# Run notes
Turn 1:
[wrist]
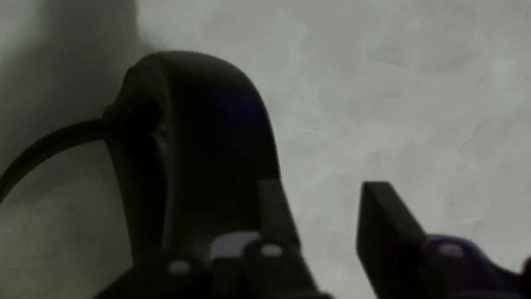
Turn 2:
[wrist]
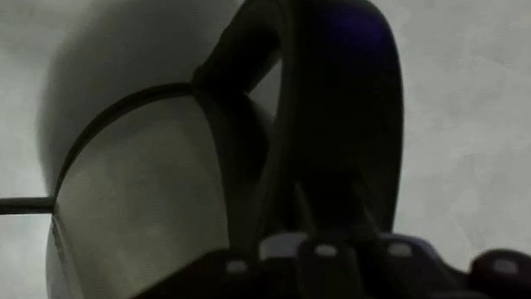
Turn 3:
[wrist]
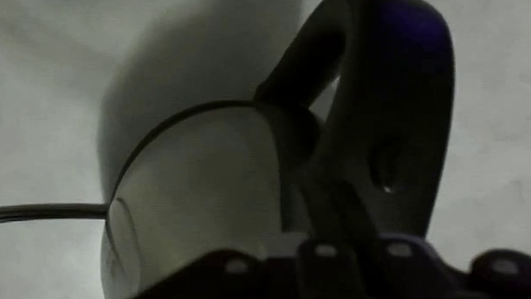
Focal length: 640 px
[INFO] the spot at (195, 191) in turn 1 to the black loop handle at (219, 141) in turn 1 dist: 1.9 centimeters
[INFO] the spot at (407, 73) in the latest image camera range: 21.8 centimeters
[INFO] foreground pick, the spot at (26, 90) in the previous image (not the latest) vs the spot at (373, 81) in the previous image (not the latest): The spot at (373, 81) in the previous image (not the latest)
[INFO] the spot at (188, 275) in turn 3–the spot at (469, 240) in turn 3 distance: 37.6 centimeters
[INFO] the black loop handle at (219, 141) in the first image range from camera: 19.8 centimeters
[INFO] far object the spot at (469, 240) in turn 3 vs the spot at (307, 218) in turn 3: The spot at (469, 240) in turn 3
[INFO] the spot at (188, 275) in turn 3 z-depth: 11.7 centimeters
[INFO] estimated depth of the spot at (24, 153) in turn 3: 39.7 centimeters
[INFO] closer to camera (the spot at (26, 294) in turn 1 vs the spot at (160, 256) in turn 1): The spot at (160, 256) in turn 1
